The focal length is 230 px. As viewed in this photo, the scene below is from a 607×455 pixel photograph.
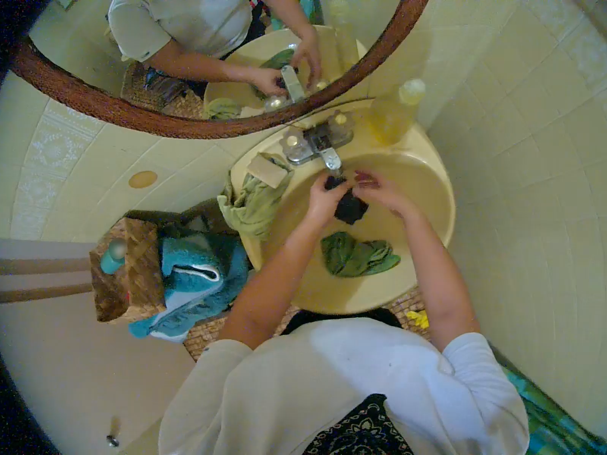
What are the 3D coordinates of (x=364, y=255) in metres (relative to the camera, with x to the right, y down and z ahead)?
(0.142, 0.067, 0.530)

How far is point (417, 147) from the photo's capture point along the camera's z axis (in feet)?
1.494

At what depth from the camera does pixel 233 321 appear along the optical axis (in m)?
0.360

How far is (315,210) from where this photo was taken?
43.1cm

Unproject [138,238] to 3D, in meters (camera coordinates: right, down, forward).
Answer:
(-0.412, 0.032, 0.469)

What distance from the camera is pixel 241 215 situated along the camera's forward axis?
439 mm

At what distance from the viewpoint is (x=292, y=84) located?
434mm

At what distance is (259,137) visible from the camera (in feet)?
1.515

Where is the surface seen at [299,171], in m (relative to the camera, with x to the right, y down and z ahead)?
(-0.010, -0.118, 0.487)

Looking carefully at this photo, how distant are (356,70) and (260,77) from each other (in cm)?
25.8

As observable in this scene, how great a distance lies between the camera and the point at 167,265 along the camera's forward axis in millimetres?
520

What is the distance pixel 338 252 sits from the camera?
1.815 feet

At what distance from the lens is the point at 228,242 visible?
0.655 m
